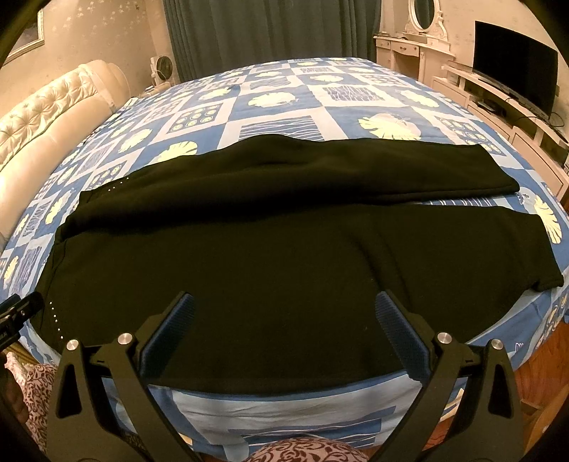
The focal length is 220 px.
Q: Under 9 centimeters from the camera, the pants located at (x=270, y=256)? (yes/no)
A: no
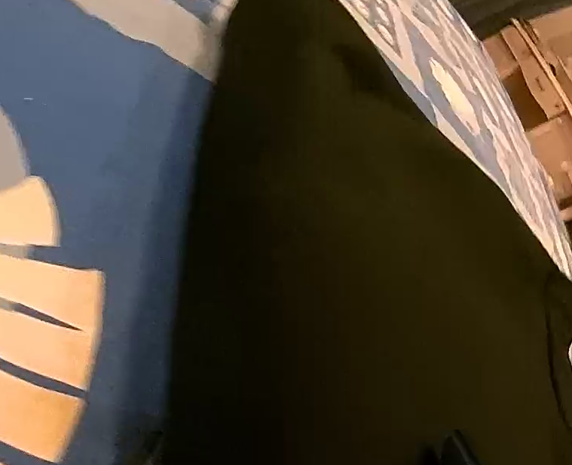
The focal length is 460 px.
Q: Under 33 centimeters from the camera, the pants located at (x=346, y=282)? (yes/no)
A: yes
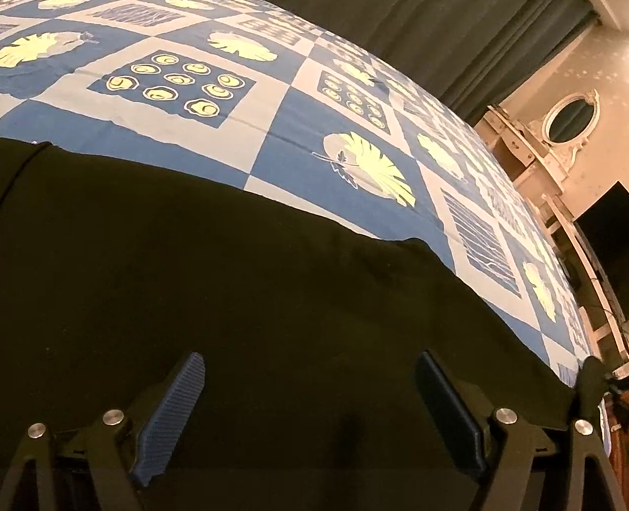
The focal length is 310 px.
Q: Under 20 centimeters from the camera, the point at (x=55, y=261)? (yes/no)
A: yes
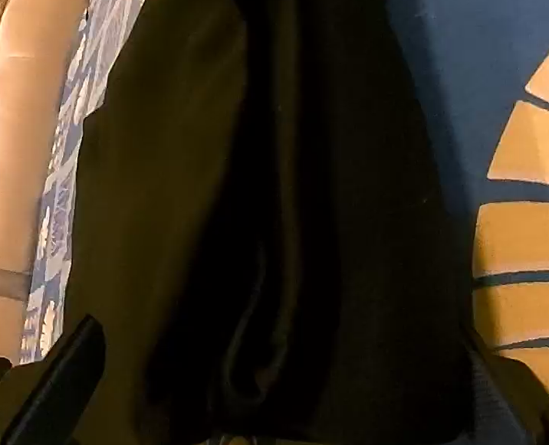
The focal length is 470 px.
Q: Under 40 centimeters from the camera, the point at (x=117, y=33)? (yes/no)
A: no
